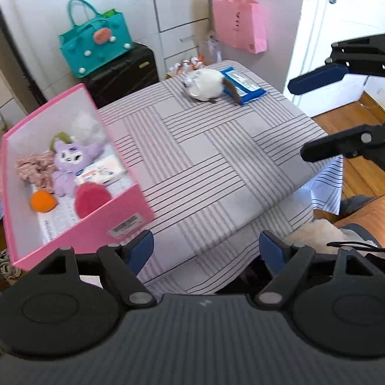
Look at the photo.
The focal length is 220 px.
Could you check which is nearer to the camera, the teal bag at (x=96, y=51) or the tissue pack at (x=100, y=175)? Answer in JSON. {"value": "tissue pack"}
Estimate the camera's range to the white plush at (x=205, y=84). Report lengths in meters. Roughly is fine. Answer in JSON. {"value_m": 0.40}
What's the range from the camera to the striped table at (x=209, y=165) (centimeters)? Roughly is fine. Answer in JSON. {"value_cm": 37}
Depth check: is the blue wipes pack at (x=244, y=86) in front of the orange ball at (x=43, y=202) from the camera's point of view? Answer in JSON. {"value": false}
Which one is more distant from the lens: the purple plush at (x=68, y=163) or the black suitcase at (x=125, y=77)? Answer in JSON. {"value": "black suitcase"}
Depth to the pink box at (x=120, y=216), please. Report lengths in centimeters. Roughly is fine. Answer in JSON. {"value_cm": 26}
